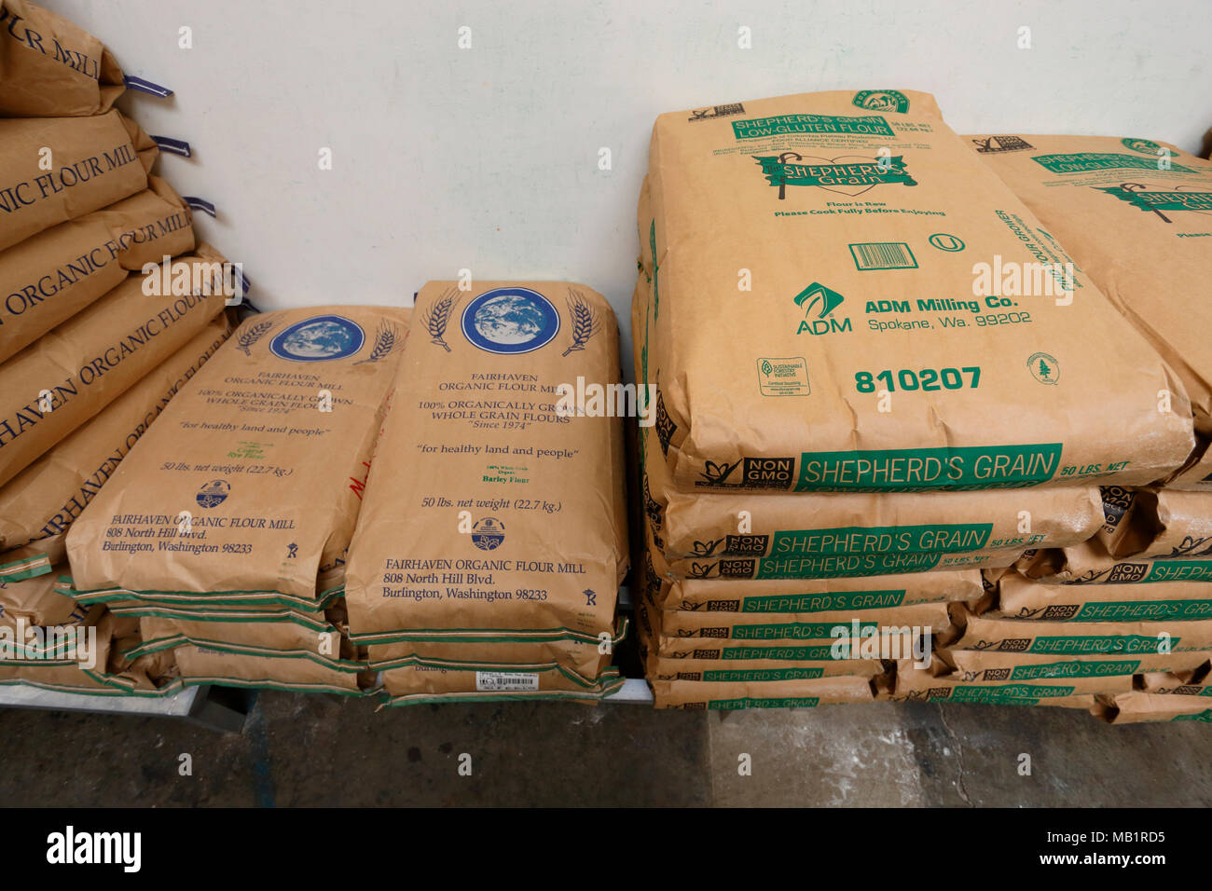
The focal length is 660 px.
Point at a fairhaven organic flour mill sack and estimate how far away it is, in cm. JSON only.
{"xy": [495, 474], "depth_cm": 82.9}
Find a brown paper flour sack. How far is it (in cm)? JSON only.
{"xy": [874, 314], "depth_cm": 66.0}
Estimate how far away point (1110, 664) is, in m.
0.923
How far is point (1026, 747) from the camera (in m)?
1.036
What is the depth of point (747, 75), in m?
0.912
